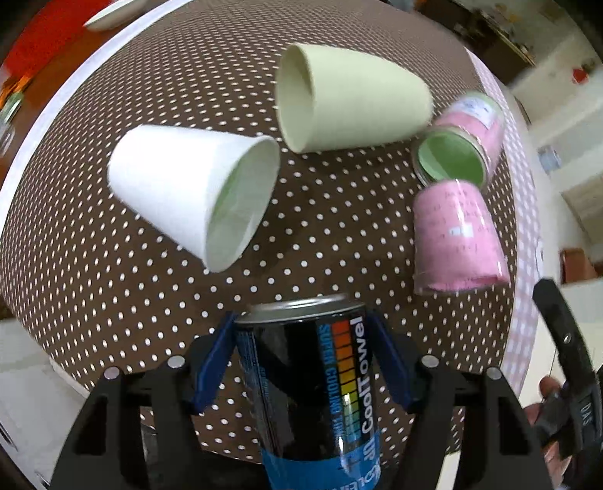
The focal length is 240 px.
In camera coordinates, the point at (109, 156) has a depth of 13.6 centimeters.
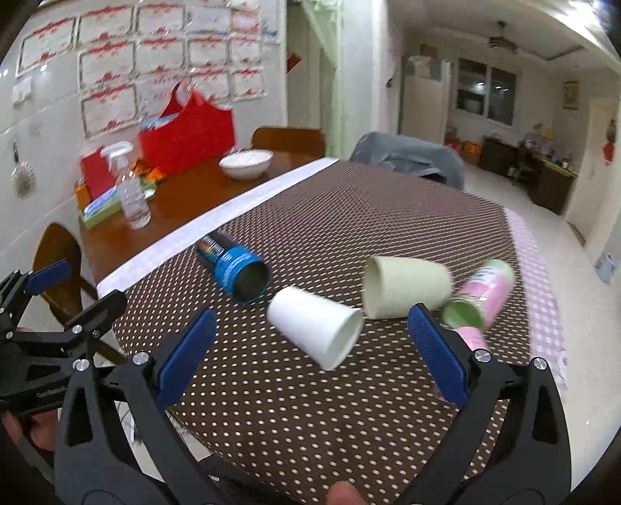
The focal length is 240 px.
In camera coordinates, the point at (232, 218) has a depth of 50.2 centimeters.
